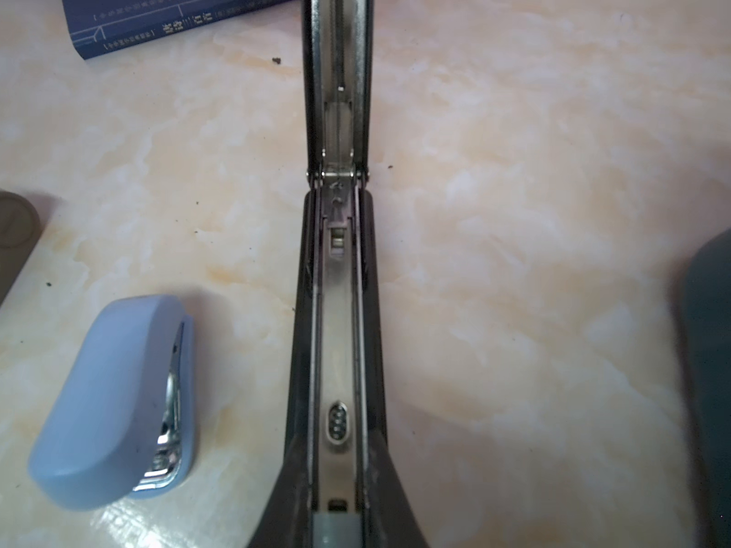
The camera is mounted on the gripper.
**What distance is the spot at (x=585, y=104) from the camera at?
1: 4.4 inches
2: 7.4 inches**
2: 7.4 inches

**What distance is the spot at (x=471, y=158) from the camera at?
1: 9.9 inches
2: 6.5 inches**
2: 6.5 inches

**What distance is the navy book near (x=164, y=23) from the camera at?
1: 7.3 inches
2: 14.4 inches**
1: 7.3 inches

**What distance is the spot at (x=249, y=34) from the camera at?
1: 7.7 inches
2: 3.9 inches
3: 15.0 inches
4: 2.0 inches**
1: 7.7 inches

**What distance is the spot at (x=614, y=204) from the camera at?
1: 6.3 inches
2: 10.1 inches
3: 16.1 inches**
1: 6.3 inches

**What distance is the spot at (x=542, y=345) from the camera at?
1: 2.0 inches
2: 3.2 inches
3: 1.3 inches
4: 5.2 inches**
4: 5.2 inches

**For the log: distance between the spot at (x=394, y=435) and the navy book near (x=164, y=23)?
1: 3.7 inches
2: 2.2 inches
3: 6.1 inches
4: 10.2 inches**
4: 10.2 inches

